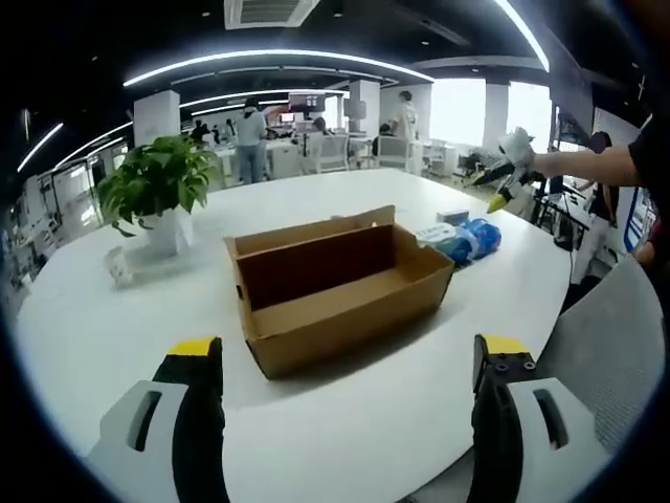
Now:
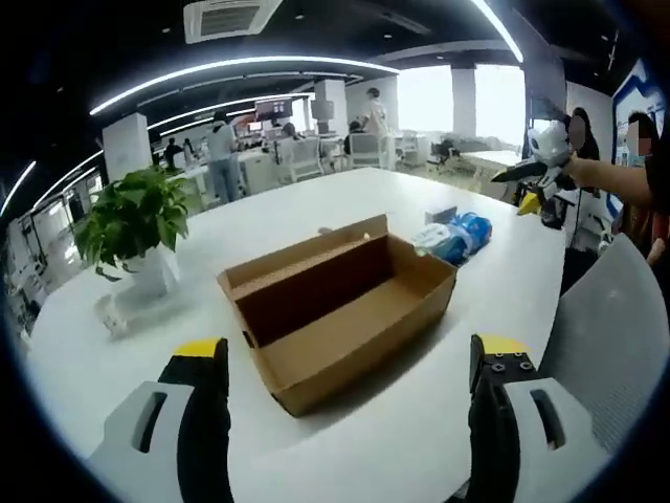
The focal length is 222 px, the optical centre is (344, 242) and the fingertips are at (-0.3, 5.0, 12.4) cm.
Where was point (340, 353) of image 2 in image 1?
[322, 316]
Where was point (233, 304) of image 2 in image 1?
[235, 263]
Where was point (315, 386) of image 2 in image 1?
[293, 347]
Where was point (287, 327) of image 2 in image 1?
[283, 295]
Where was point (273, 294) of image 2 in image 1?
[274, 261]
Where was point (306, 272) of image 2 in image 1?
[308, 246]
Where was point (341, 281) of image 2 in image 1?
[341, 260]
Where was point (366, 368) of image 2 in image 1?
[347, 342]
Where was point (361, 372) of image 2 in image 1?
[341, 345]
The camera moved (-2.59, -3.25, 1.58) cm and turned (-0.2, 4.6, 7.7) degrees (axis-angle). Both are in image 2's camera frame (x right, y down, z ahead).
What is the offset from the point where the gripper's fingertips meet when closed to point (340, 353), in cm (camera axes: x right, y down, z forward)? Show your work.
Match in image 1: (322, 316)
Lens distortion: too large to triangulate
Estimated depth ≈ 29.1 cm
Right of the camera ≈ -0.5 cm
Down from the camera ≈ 15.9 cm
Offset = (right, down, depth) − fingertips = (-0.5, 15.9, 29.1) − (-0.3, 5.0, 12.4) = (-0.2, 10.9, 16.7) cm
If I closed now, would that point be between the fingertips? no
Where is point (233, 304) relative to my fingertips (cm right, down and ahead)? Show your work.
Match in image 1: (235, 263)
Lens distortion: too large to triangulate
Estimated depth ≈ 26.4 cm
Right of the camera ≈ -14.8 cm
Down from the camera ≈ 8.3 cm
Offset = (right, down, depth) − fingertips = (-14.8, 8.3, 26.4) − (-0.3, 5.0, 12.4) = (-14.5, 3.3, 14.0) cm
If I closed now, would that point be between the fingertips? no
